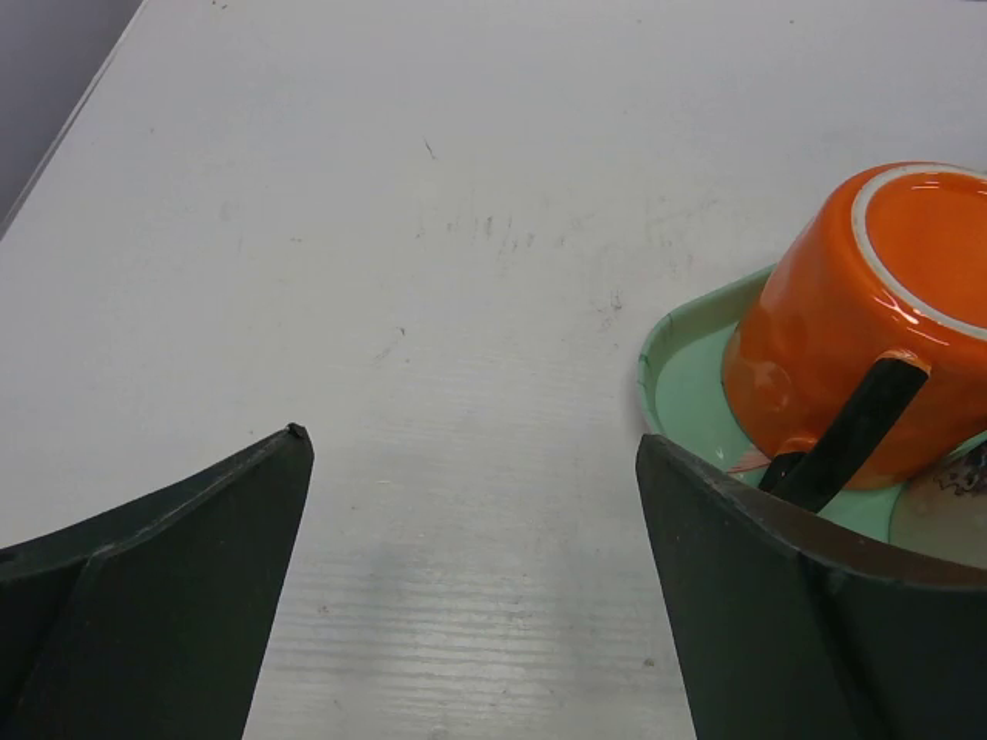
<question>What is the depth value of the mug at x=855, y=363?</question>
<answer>Estimated at 18.1 cm.</answer>
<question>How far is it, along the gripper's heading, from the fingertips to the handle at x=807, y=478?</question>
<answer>About 1.2 cm.</answer>
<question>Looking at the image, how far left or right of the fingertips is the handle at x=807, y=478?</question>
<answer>10.1 cm to the right or so.</answer>
